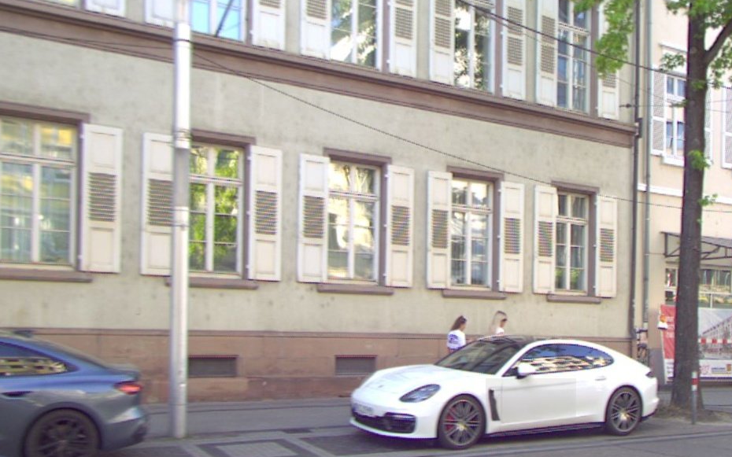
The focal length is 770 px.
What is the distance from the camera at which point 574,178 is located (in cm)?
1834

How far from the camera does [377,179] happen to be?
15.8 meters

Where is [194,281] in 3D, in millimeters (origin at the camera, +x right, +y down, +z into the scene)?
(-3027, 908, 13839)

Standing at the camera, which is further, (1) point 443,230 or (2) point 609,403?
(1) point 443,230

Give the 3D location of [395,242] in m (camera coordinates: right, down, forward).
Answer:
(0.61, 0.29, 15.82)

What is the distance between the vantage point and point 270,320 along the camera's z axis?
14.4m

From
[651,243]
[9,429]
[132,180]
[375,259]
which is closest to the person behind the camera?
[9,429]

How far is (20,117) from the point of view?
520 inches

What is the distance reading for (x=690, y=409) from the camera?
519 inches

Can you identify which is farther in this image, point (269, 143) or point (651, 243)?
point (651, 243)

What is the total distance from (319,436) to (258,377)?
4286 millimetres

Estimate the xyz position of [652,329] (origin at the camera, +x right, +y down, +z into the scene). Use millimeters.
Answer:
(7254, 2452, 19201)

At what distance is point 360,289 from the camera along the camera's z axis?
50.6 ft

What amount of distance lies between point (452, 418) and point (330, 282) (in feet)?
18.0

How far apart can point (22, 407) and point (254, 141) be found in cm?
766

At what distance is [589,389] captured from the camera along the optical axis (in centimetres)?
1110

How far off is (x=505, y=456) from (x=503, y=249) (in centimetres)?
873

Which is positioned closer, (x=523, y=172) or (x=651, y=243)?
(x=523, y=172)

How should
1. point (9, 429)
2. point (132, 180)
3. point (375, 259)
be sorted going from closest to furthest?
point (9, 429) → point (132, 180) → point (375, 259)

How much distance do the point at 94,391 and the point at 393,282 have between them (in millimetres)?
8418

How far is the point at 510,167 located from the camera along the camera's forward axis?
1749 cm

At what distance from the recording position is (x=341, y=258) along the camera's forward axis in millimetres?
15679

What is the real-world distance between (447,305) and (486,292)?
1.07 m
